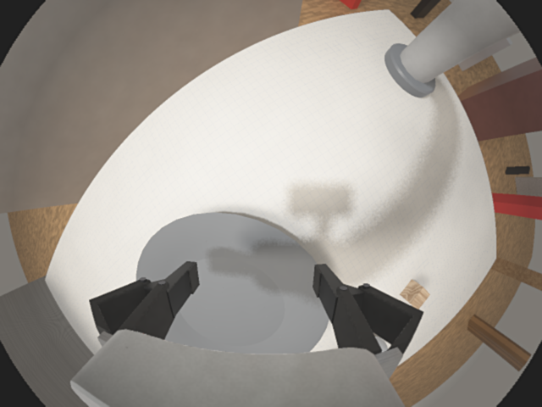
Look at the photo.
1. How far is the plate located at (238, 285) from where the picture was taken? I need it in m. Digits only.
0.20
2. how much deeper in the frame is the spot at pixel (201, 52) than the cube located at (415, 294)
I need it in m. Digits only.
0.19
3. In the actual world, the spot at pixel (201, 52) is how far from the cube located at (415, 294)? I need it in m. Digits only.
0.68
4. Give the depth of the spot at pixel (451, 292) relative to the camera. I need it in m. Digits only.
0.21
5. I need to know if the spot at pixel (426, 336) is closer than 0.47m to the camera. Return a boolean.
true
